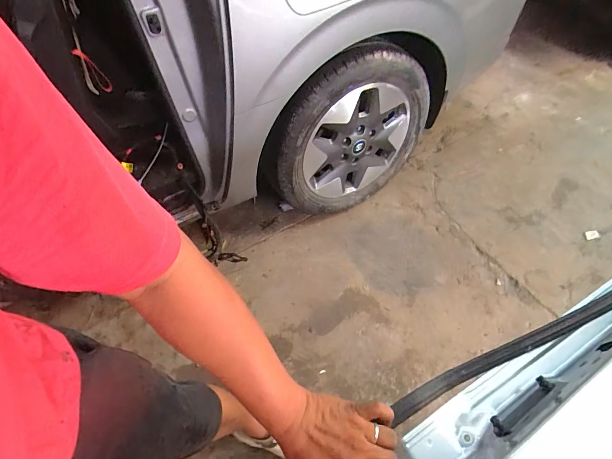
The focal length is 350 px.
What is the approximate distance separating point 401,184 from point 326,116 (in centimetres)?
63.1

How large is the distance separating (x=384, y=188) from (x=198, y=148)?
90.3 centimetres

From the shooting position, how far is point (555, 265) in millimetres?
1395

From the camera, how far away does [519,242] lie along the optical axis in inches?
58.54

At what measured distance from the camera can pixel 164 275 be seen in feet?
1.070

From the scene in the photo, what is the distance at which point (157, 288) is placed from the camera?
33.0 cm

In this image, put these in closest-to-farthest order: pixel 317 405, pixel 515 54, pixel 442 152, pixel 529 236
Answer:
pixel 317 405 < pixel 529 236 < pixel 442 152 < pixel 515 54

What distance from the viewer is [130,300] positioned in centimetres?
33.9

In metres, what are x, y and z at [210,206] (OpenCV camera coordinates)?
(-0.319, -0.077, 1.186)

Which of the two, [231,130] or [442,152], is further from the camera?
[442,152]

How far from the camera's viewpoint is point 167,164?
43.58 inches

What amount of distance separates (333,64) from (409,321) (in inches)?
36.04

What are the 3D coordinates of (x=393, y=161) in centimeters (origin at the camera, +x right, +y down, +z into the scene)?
(38.7, -30.1, 155.8)

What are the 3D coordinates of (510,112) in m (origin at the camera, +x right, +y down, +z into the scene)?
(1.163, -0.666, 2.006)

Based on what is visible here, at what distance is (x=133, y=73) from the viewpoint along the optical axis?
113.6 centimetres

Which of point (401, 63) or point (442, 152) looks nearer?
point (401, 63)

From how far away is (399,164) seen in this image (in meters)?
1.596

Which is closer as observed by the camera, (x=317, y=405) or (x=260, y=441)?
(x=317, y=405)

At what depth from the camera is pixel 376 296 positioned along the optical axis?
4.428 feet

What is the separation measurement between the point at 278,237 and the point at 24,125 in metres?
1.325

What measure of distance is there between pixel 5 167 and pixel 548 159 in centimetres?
216.2

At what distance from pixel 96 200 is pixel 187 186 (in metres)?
0.939

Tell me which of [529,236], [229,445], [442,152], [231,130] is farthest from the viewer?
[442,152]
